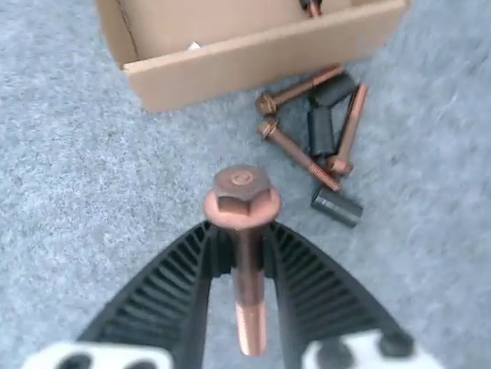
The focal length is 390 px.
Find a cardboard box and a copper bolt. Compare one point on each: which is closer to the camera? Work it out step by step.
Cardboard box: pixel (228, 2), depth ≈ 32.7 cm
Copper bolt: pixel (269, 131), depth ≈ 28.8 cm
Depths: 28.8 < 32.7
Closer to the camera: copper bolt
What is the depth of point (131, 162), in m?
0.293
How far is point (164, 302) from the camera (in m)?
0.089
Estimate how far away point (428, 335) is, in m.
0.274
